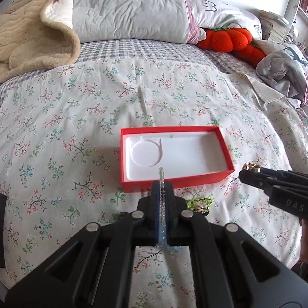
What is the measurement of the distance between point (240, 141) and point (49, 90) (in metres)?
0.57

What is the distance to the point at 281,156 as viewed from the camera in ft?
1.00

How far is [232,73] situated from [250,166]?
519 millimetres

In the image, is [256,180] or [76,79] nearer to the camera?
[256,180]

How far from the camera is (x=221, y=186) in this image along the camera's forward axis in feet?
0.83

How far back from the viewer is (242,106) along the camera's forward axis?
412 millimetres

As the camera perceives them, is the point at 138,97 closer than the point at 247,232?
No

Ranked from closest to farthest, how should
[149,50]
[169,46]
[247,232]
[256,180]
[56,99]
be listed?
[256,180] → [247,232] → [56,99] → [149,50] → [169,46]

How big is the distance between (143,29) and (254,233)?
2.627 feet

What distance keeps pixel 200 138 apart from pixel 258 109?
370mm

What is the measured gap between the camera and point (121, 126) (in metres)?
0.29

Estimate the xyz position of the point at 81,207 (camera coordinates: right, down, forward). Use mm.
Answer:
(-123, 90, 212)

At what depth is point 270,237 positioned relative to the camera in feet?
0.65

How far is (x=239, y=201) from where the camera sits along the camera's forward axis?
9.50 inches

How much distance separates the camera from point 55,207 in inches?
7.88

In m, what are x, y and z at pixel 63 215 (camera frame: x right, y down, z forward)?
(-0.156, 0.106, 0.198)

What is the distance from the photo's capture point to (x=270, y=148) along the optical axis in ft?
1.03
